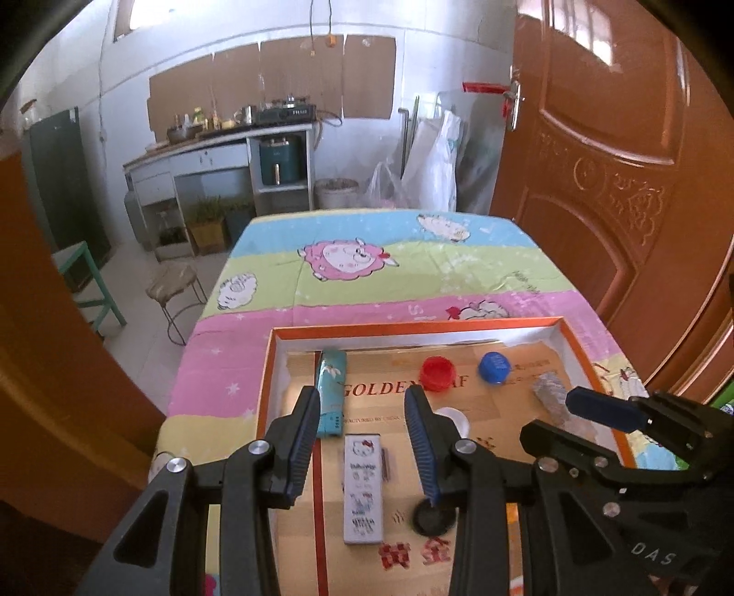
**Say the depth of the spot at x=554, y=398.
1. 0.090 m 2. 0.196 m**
2

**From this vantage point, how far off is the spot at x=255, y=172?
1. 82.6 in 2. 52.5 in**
2

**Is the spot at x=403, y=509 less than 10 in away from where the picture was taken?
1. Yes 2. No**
1

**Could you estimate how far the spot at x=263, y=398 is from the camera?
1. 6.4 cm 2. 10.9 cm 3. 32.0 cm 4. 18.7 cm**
4

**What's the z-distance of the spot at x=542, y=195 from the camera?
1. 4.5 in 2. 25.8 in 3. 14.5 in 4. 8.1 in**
2

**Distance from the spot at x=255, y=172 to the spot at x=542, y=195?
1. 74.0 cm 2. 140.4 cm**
2

